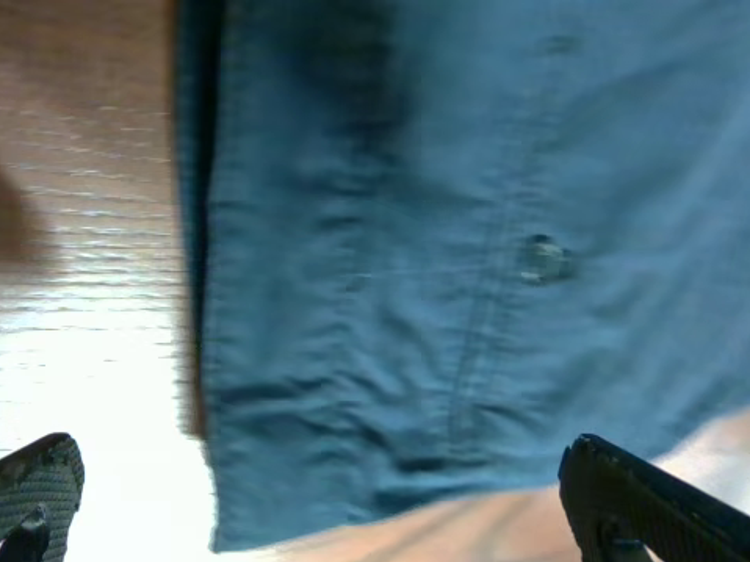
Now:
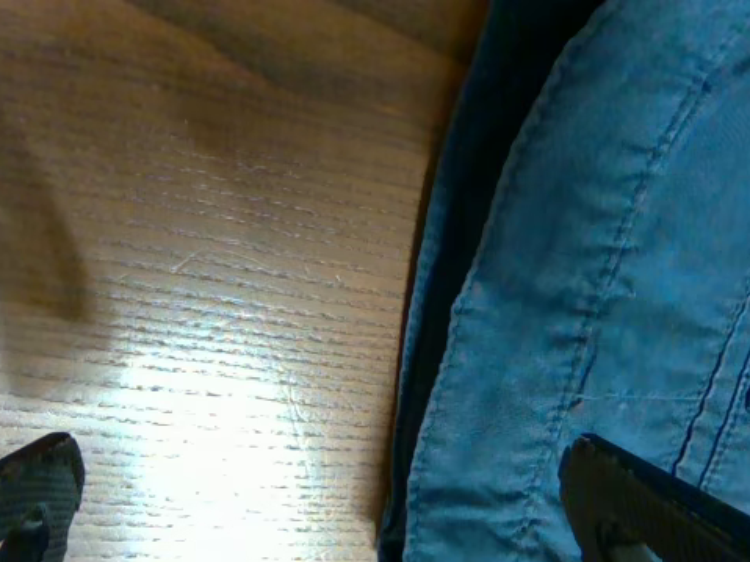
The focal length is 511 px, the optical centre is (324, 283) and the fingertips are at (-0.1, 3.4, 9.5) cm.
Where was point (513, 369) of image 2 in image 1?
[289, 257]
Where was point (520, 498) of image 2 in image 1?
[325, 383]
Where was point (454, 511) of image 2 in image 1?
[259, 406]
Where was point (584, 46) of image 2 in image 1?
out of view
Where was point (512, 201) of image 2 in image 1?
[247, 82]
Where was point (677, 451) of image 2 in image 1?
[468, 318]
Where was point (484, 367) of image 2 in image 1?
[259, 259]
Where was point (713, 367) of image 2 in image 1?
[486, 235]
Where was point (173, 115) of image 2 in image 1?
out of view
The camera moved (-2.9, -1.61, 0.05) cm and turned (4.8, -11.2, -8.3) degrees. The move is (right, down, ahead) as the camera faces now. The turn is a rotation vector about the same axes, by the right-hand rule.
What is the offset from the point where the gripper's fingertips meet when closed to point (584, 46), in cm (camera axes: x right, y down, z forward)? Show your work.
Match in image 1: out of view, so can't triangulate
Depth by eye ≈ 11.8 cm
Right of the camera ≈ 6.1 cm
Down from the camera ≈ -5.6 cm
Offset = (right, down, depth) - fingertips = (6.1, -5.6, 11.8) - (-0.1, 3.4, 9.5) = (6.2, -9.0, 2.3) cm
If I closed now, would that point be between the fingertips? no
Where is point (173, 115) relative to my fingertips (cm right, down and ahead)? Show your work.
Match in image 1: out of view, so can't triangulate
Depth by eye ≈ 10.7 cm
Right of the camera = (x - centre x) · depth / focal length = (173 - 324) · 10.7 / 511 = -3.2 cm
Down from the camera = (y - centre y) · depth / focal length = (115 - 283) · 10.7 / 511 = -3.5 cm
Offset = (right, down, depth) - fingertips = (-3.2, -3.5, 10.7) - (-0.1, 3.4, 9.5) = (-3.1, -6.9, 1.2) cm
If I closed now, would that point be between the fingertips? no
